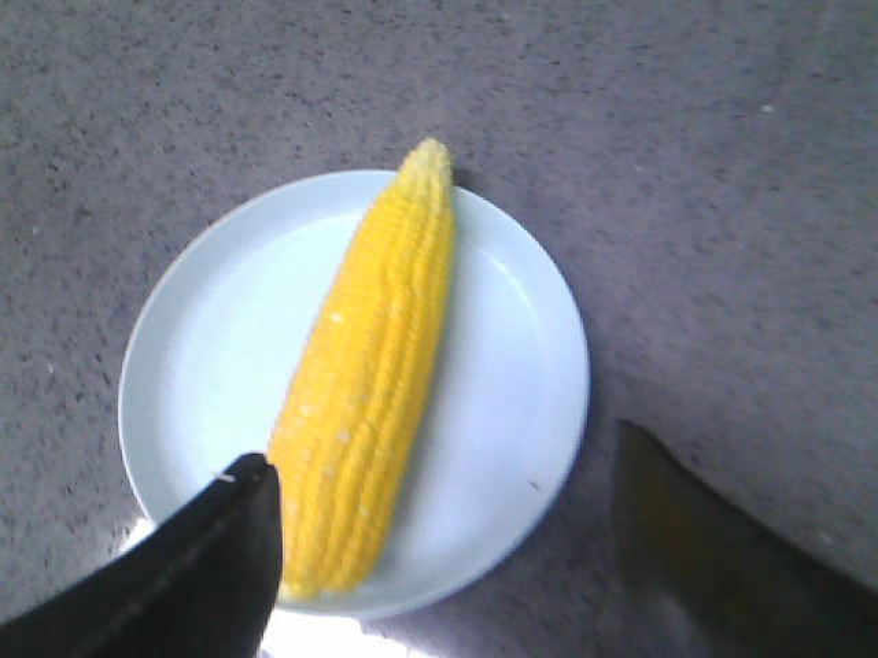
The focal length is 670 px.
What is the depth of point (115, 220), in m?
0.316
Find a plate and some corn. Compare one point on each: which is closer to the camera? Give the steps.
Plate: at (508, 357), depth ≈ 27.8 cm
Corn: at (372, 372), depth ≈ 23.5 cm
Compare the depths: 23.5 < 27.8
Closer: corn
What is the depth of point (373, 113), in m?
0.326
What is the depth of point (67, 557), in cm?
26.9
